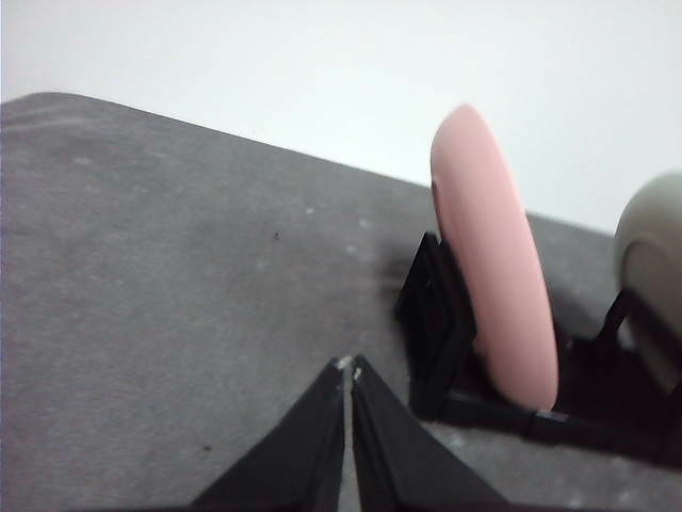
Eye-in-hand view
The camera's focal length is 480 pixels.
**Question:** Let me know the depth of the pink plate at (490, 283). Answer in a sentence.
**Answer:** The estimated depth of the pink plate at (490, 283) from the camera is 24.2 centimetres.

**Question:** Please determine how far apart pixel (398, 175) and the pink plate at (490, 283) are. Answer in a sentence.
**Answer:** The distance of pixel (398, 175) from the pink plate at (490, 283) is about 51.6 centimetres.

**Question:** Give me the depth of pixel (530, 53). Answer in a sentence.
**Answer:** From the lens, pixel (530, 53) is about 65.9 centimetres away.

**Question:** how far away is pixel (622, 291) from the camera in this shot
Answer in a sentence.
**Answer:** The photo places pixel (622, 291) at a depth of 40.2 centimetres.

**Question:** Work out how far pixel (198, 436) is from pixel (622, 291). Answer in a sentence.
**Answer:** Pixel (198, 436) and pixel (622, 291) sit about 34.4 centimetres from each other.

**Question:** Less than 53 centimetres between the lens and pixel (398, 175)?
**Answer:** Nope

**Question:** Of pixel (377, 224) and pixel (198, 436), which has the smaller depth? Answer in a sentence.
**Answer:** Comparing how far pixel (377, 224) and pixel (198, 436) are from the camera, the nearer is pixel (198, 436).

